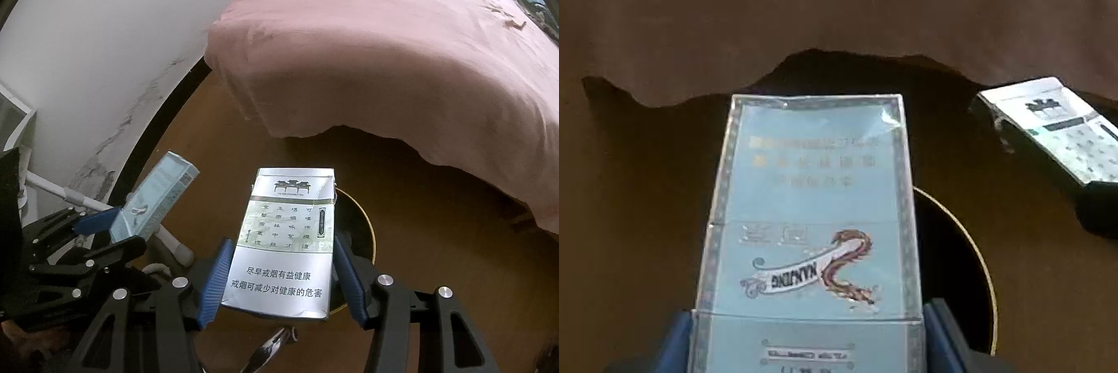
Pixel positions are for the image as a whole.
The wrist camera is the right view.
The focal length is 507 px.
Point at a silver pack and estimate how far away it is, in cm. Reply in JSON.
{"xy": [1076, 140], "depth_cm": 17.7}
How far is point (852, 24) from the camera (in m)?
0.43
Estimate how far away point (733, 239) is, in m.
0.13
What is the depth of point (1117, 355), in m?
0.69
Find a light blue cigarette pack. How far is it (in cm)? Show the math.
Position in the image: (809, 254)
Edge pixels: (700, 267), (919, 267)
Size in the image = 919 − 700 = 219 px
True size ≈ 5.5 cm
Distance = focal length × true size / size in the image = 507 × 5.5 / 219 = 12.7 cm
